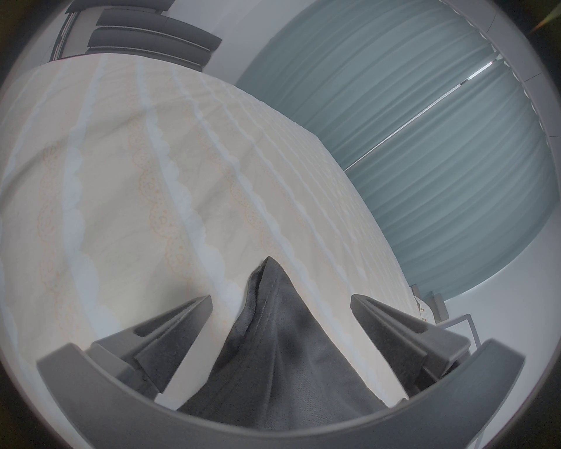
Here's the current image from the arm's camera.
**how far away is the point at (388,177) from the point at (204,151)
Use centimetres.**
Roughly 135.6 centimetres.

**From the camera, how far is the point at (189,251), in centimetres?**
Maybe 9.1 centimetres.

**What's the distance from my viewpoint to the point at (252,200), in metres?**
Around 0.160 metres.

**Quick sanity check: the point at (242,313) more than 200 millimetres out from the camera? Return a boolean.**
false

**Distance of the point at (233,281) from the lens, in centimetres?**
The point at (233,281) sits about 10.3 centimetres away.

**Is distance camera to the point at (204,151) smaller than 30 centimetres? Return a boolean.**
true

